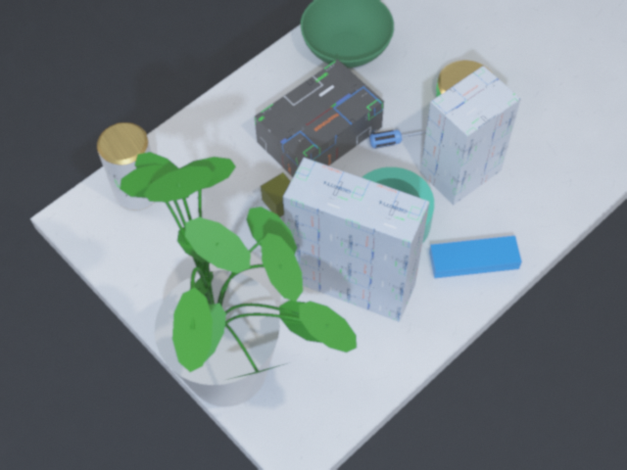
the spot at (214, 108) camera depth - 148 centimeters
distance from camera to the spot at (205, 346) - 84 centimeters
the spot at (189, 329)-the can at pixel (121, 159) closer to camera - the spot at (189, 329)
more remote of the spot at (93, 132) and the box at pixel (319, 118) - the spot at (93, 132)
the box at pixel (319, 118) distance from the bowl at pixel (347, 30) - 22 centimeters
